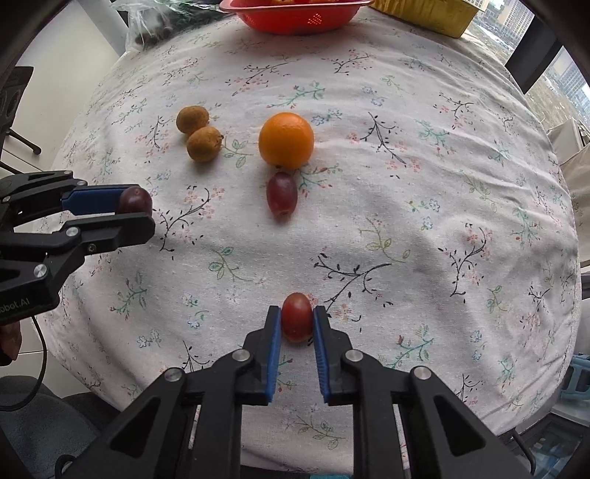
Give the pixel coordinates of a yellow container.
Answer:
[423,16]

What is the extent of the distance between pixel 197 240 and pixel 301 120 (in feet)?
0.334

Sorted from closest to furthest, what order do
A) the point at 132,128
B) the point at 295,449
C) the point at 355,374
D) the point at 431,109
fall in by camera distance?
the point at 355,374
the point at 295,449
the point at 431,109
the point at 132,128

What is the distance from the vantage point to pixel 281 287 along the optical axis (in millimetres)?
135

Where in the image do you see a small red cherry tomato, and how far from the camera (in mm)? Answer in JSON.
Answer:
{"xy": [297, 320], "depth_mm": 118}

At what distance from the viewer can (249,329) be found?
13.3cm

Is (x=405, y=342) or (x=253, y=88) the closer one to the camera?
(x=405, y=342)

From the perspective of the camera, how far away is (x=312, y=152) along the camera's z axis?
13.0 centimetres

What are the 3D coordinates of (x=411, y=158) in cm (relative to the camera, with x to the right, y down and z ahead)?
(8.4, -7.0, 13.8)

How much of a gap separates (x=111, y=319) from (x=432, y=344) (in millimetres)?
248

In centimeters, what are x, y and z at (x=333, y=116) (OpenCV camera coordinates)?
(2.9, -10.6, 14.8)

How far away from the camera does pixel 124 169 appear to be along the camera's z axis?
0.155 meters

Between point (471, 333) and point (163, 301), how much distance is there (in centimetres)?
22.1

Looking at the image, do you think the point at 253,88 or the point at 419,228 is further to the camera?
the point at 253,88

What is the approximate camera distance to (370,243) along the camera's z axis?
0.431 ft

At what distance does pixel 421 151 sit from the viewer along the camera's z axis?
5.45 inches

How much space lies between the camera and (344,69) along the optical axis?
6.23 inches

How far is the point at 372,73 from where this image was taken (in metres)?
0.155

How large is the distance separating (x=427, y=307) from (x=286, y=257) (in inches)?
3.79
